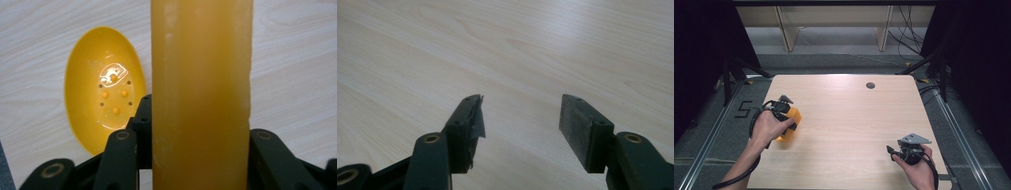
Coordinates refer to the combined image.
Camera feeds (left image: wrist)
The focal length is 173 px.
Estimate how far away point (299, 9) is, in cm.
22.8
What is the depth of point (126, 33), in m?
0.220
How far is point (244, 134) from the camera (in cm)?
6.3
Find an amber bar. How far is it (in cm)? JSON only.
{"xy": [202, 95], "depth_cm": 5.6}
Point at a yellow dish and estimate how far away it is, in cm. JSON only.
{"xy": [104, 85], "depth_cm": 19.2}
